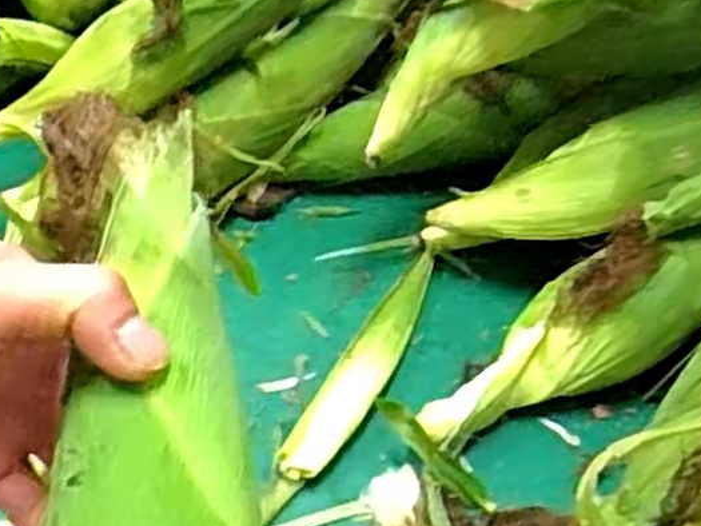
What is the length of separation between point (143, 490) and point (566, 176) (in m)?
0.378

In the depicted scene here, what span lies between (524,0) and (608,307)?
0.563ft

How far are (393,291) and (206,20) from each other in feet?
0.655

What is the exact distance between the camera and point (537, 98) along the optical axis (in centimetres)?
65.3

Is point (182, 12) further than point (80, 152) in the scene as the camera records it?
Yes

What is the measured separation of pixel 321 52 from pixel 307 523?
299 mm

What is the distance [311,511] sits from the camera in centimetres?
51.1

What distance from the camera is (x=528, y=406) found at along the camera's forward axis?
1.828 ft

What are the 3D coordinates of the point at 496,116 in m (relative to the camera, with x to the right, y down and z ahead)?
(0.096, -0.097, 0.671)

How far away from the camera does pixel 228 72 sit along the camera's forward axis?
0.615 metres

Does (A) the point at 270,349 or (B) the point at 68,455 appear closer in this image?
(B) the point at 68,455

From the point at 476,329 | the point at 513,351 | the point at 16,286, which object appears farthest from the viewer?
the point at 476,329

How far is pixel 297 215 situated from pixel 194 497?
1.309ft

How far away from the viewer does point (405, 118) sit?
555mm

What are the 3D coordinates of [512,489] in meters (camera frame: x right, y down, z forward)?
(0.085, 0.120, 0.535)

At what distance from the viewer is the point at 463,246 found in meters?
0.635

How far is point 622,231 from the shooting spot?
1.832ft

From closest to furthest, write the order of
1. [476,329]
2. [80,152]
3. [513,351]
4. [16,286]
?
[16,286] < [80,152] < [513,351] < [476,329]

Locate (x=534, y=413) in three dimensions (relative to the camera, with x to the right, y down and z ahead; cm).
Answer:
(10.2, 8.3, 56.3)

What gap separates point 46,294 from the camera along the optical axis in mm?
269

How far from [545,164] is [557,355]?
114 mm

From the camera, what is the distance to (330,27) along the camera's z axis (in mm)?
639

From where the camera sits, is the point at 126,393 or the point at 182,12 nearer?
the point at 126,393
